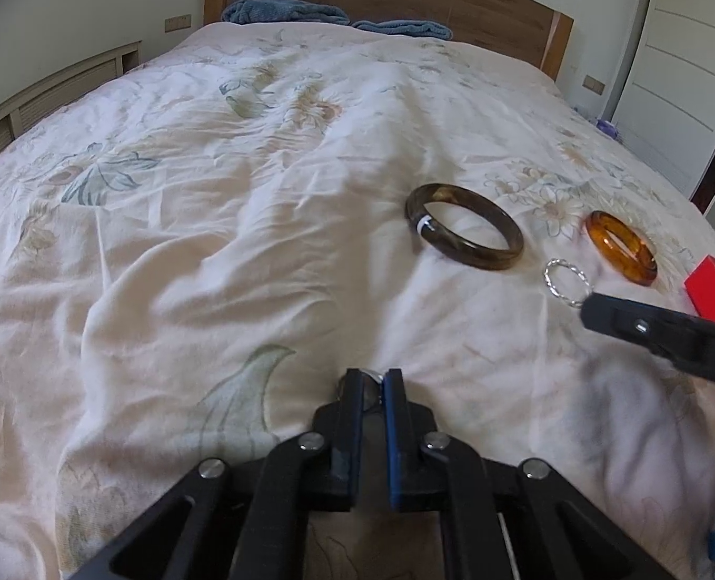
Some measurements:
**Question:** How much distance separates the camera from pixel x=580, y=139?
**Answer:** ~456 millimeters.

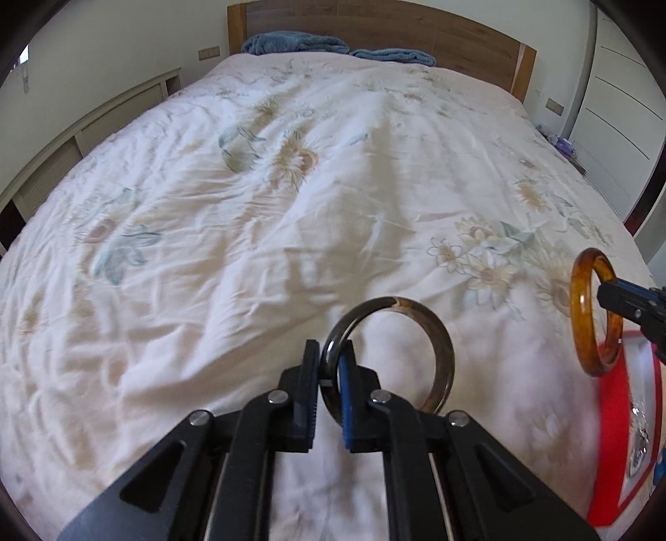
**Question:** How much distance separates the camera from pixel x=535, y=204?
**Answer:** ~280 millimeters.

